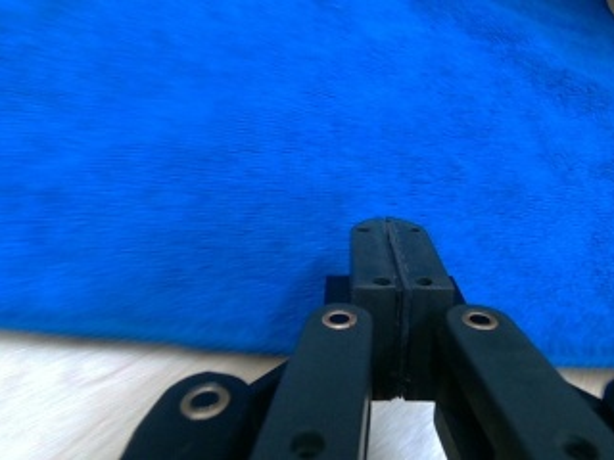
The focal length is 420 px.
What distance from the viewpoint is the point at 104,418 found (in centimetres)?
10.8

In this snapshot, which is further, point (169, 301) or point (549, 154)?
point (549, 154)

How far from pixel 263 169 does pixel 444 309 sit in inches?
3.12

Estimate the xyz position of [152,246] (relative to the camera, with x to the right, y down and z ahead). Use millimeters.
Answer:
(-38, 4, 107)

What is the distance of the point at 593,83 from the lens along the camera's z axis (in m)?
0.217

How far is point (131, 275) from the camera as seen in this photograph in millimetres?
102

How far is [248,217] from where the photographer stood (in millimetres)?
122

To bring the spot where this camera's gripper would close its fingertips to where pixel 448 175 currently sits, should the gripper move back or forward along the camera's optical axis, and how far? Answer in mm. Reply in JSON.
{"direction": "forward", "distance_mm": 49}

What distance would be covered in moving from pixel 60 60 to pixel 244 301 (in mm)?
99

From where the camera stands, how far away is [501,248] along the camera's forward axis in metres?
0.151

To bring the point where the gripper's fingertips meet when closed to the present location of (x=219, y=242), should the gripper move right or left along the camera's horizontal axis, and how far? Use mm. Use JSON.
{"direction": "left", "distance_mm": 43}

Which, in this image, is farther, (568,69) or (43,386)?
(568,69)

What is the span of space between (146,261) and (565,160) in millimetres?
178

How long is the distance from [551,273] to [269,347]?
0.373 feet

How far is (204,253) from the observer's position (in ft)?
0.361

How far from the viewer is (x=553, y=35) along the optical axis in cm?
23.0

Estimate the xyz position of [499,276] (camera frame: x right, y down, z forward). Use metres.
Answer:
(0.068, 0.017, 0.142)

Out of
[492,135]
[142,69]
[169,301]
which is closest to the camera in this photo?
[169,301]

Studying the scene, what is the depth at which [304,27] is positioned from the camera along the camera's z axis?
0.598ft

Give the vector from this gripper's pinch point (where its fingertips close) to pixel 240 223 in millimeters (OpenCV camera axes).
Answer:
(-38, -9, 8)

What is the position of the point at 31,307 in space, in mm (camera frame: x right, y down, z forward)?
(-70, 20, 113)

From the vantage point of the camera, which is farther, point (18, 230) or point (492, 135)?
point (492, 135)

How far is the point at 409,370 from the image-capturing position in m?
0.077

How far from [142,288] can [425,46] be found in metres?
0.163

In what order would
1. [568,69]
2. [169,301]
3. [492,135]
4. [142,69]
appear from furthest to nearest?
[568,69], [492,135], [142,69], [169,301]

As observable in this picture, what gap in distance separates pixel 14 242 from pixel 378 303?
0.085 m

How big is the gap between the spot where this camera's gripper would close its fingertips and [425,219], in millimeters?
45
